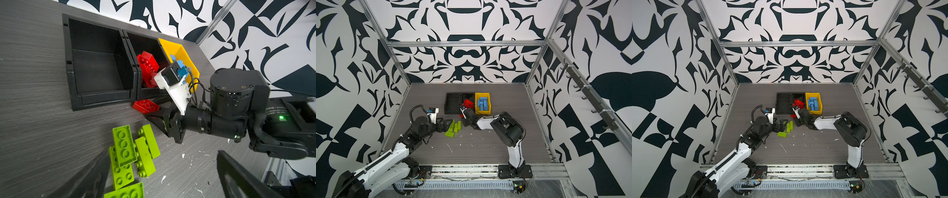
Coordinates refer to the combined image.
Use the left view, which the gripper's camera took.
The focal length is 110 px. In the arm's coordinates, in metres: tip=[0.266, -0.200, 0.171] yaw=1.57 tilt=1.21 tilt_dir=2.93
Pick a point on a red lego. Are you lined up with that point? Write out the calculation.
Red lego: at (146, 105)
Spot straight below the gripper: (121, 176)
Gap right in the image ≈ 0.033 m
Gap up in the image ≈ 0.143 m
Image right, in the arm's axes = (cos(yaw), sin(yaw)) = (cos(1.57), sin(1.57)) = (0.001, 1.000)
Image up, in the arm's axes = (-sin(yaw), cos(yaw)) = (-1.000, 0.001)
Move = gap right × image right + gap up × image up = 0.033 × (0.001, 1.000) + 0.143 × (-1.000, 0.001) = (-0.143, 0.033) m
Goal = tip + move = (0.266, -0.200) + (-0.143, 0.033) = (0.123, -0.167) m
Length of the move = √((-0.143)² + 0.033²) = 0.147 m
Lined up (within 0.02 m)? 0.147 ≥ 0.02, so no
